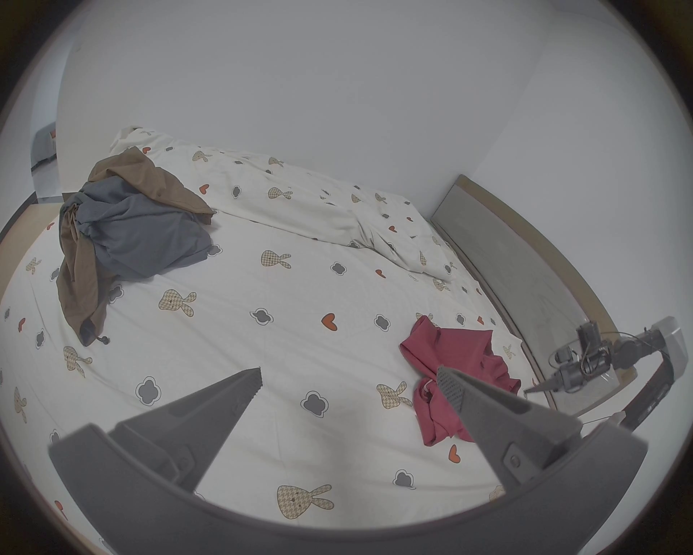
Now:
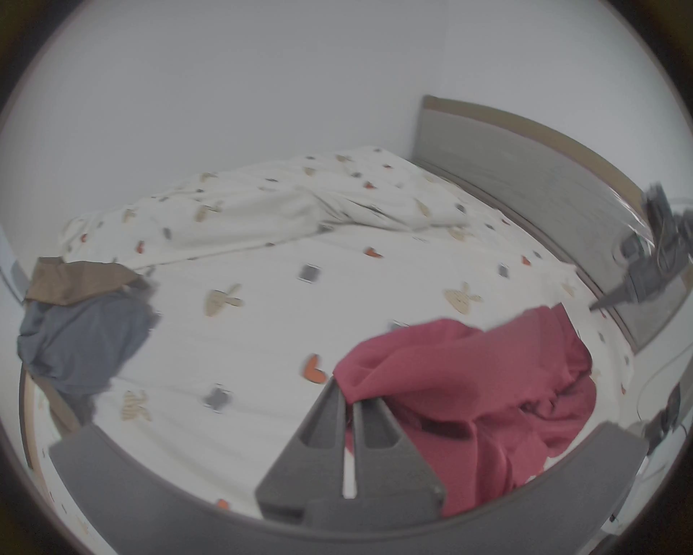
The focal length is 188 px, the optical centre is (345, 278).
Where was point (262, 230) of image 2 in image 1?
[314, 227]
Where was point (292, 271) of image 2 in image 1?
[327, 262]
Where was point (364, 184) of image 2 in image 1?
[389, 226]
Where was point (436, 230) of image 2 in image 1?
[425, 277]
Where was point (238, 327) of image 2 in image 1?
[285, 281]
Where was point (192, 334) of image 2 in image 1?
[248, 271]
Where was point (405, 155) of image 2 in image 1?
[425, 214]
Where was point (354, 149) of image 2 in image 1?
[389, 194]
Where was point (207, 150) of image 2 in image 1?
[282, 141]
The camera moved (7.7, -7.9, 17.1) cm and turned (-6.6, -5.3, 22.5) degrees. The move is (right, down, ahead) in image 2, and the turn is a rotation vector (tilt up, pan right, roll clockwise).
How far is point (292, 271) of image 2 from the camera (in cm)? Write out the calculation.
Same point in image 1: (327, 262)
Lens distortion: small
With the camera's turn undone = (327, 262) rotated by (6.6, 5.3, -22.5) degrees = (335, 245)
Disparity in x = 335 - 292 = 43 px
Pixels from centre = 335 - 345 = -10 px
Depth = (focal length * move right - pixels from centre * move ahead) / disparity = (188 * 7.7 - (-10) * 17.1) / 43 = (1447.6 - (-171)) / 43 = 1618.6 / 43 = 37.6 cm
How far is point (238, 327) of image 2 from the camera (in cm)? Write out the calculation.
Same point in image 1: (285, 281)
Lens distortion: too large to triangulate
Depth ~ 28.0 cm
